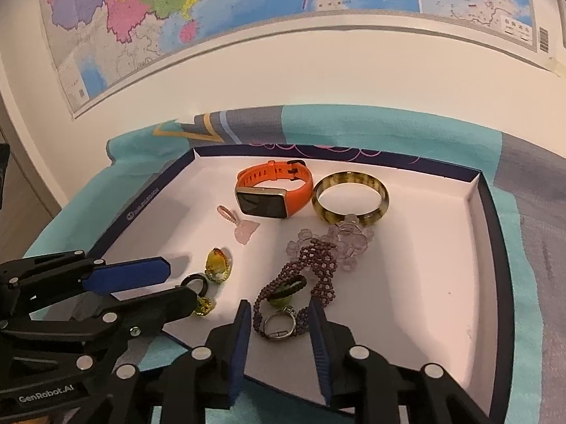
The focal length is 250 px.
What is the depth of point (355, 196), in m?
0.197
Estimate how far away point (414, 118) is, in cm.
20.9
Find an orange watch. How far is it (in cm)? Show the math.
Pixel: (273, 203)
Opposite edges: (235, 189), (313, 189)
Size in pixels = 313 − 235 = 78 px
Actual size ≈ 6.1 cm
Depth = focal length × actual size ÷ size in pixels = 250 × 6.1 ÷ 78 = 19.6 cm
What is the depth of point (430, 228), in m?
0.161
